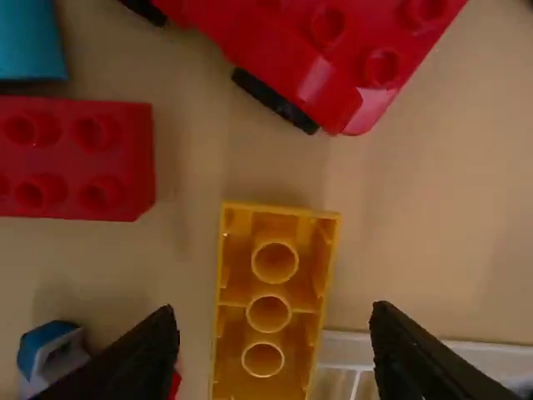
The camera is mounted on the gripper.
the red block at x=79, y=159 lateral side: left
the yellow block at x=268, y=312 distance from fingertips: 0.005 m
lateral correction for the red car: right: 0.014 m
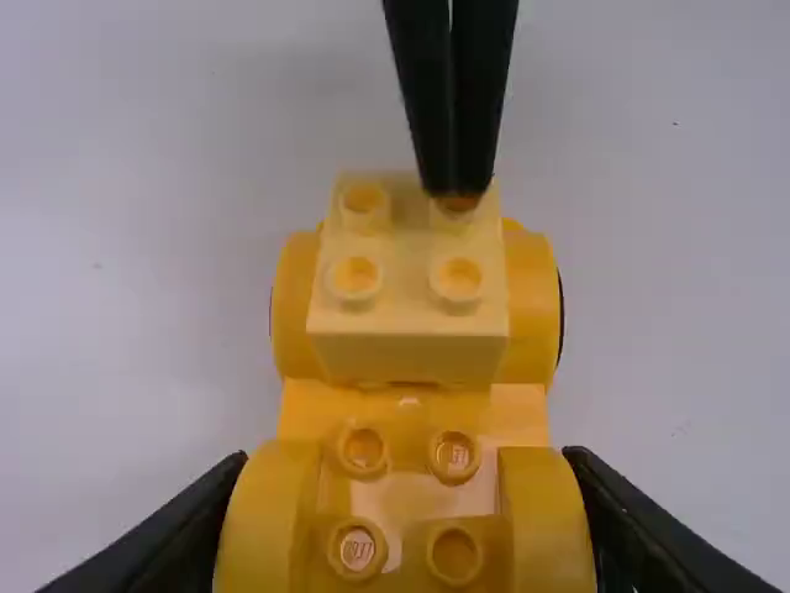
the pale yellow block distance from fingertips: 0.036 m
